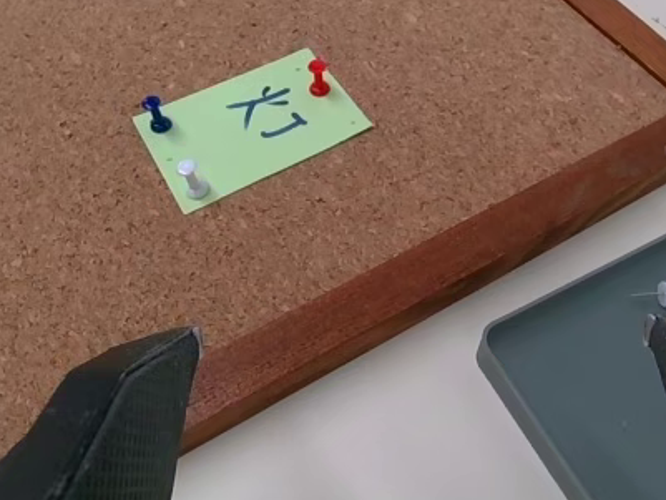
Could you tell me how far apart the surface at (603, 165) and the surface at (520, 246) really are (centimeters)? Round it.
5 cm
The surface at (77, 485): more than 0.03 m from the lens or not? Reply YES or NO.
YES
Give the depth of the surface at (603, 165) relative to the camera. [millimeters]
225 mm
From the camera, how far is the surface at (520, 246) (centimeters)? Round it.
21 cm
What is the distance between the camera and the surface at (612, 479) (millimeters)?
181 mm
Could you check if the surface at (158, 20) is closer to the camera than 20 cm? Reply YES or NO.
NO
